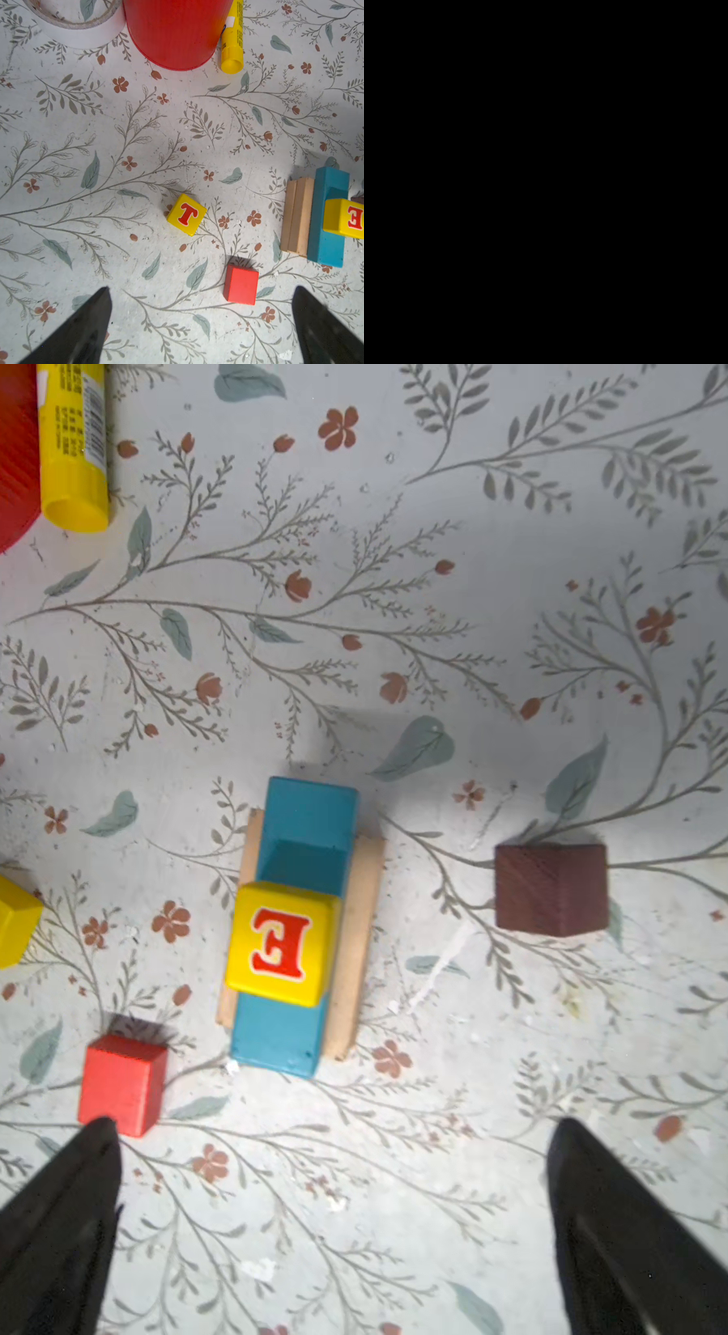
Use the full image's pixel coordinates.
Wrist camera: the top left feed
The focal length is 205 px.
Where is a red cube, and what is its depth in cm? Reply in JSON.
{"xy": [240, 284], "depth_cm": 20.3}
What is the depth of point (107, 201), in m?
0.20
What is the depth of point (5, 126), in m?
0.19
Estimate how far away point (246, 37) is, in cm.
25.8
